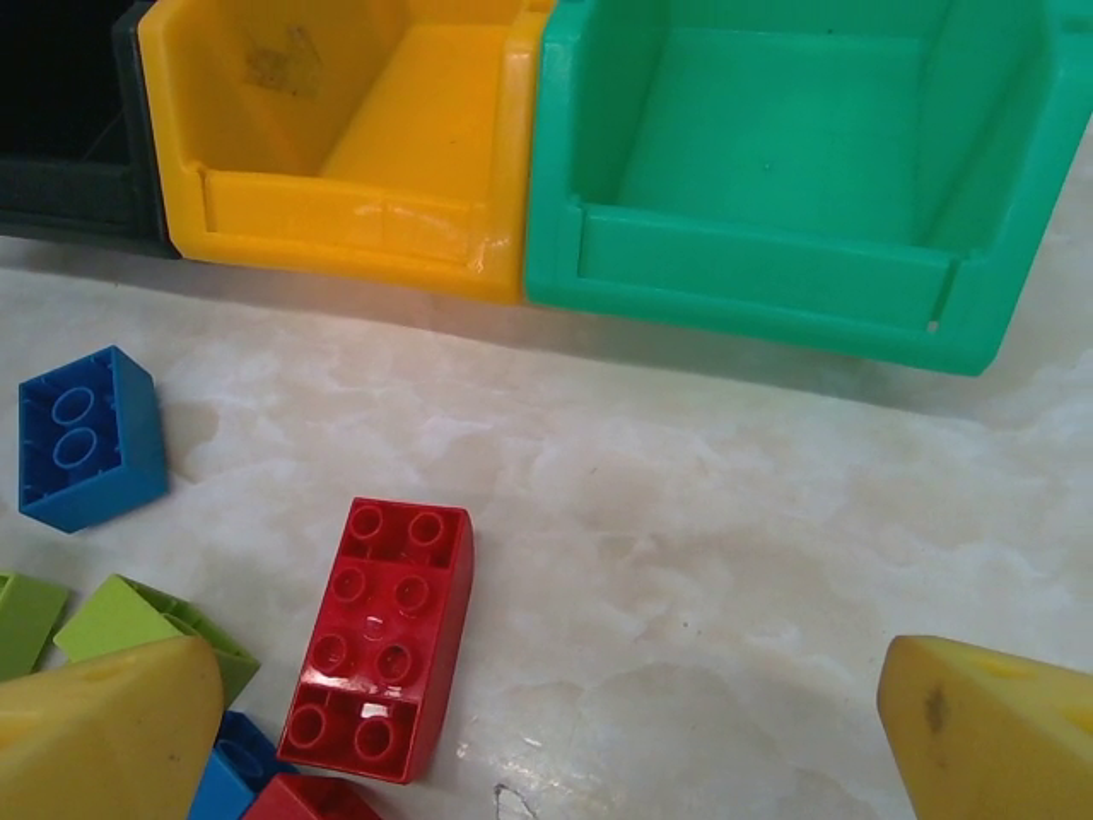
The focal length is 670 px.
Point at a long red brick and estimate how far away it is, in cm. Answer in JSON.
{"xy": [379, 636], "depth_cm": 15.8}
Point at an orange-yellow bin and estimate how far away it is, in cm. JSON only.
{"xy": [342, 137], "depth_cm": 27.5}
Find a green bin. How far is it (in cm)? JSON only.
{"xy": [786, 188], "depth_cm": 23.2}
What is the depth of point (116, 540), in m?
0.204
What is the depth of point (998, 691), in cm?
7.2
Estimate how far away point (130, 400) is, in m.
0.207
